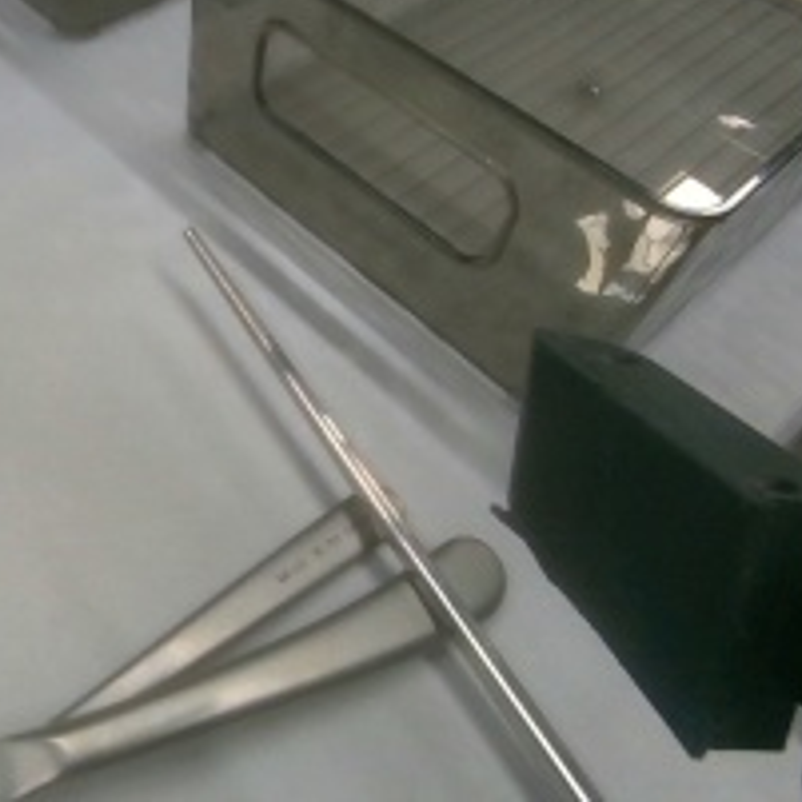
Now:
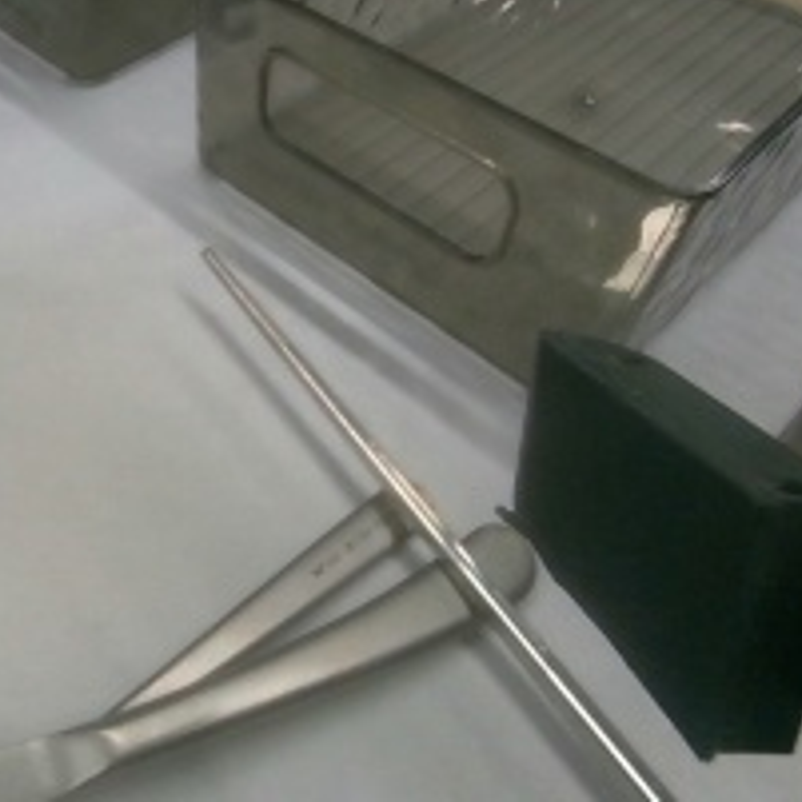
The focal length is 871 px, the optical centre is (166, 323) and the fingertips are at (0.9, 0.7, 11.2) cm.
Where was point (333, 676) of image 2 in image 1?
[291, 688]
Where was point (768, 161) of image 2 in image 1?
[778, 180]
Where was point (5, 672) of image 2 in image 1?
out of view
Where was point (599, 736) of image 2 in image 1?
[553, 758]
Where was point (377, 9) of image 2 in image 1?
out of view
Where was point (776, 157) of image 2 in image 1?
[787, 175]
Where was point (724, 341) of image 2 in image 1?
[712, 354]
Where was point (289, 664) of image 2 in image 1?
[247, 674]
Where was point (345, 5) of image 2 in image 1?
out of view
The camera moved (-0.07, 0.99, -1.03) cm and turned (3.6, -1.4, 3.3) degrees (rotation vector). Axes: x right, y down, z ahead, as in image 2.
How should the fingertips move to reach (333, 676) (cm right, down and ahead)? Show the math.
Match in image 1: (291, 688)
Lens distortion: small
Corrected for the turn = (291, 688) rotated by (-3.6, 1.4, -3.3) degrees = (340, 747)
Parallax in y = 747 - 676 = 71 px
Pixels from centre = 747 - 323 = 424 px
Depth = (focal length × move down - pixels from centre × move ahead) / parallax = (871 × 0.99 - 424 × (-1.03)) / 71 = (862.29 - (-436.72)) / 71 = 1299.01 / 71 = 18.3 cm
Right of the camera = (x - centre x) × depth / focal length = (333 - 166) × 18.3 / 871 = 3.5 cm
Down from the camera = (y - centre y) × depth / focal length = (676 - 323) × 18.3 / 871 = 7.4 cm
Offset = (right, down, depth) - fingertips = (3.5, 7.4, 18.3) - (0.9, 0.7, 11.2) = (2.6, 6.7, 7.1) cm
Would closing now pinch that exact spot? no
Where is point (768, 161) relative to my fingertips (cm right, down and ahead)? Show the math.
Match in image 1: (778, 180)
Lens distortion: small
Corrected for the turn = (778, 180) rotated by (-3.6, 1.4, -3.3) degrees = (796, 198)
Parallax in y = 198 - 161 = 37 px
Pixels from centre = 198 - 323 = -125 px
Depth = (focal length × move down - pixels from centre × move ahead) / parallax = (871 × 0.99 - (-125) × (-1.03)) / 37 = (862.29 - 128.75) / 37 = 733.54 / 37 = 19.8 cm
Right of the camera = (x - centre x) × depth / focal length = (768 - 166) × 19.8 / 871 = 13.7 cm
Down from the camera = (y - centre y) × depth / focal length = (161 - 323) × 19.8 / 871 = -3.7 cm
Offset = (right, down, depth) - fingertips = (13.7, -3.7, 19.8) - (0.9, 0.7, 11.2) = (12.8, -4.4, 8.6) cm
Would closing now pinch that exact spot? no
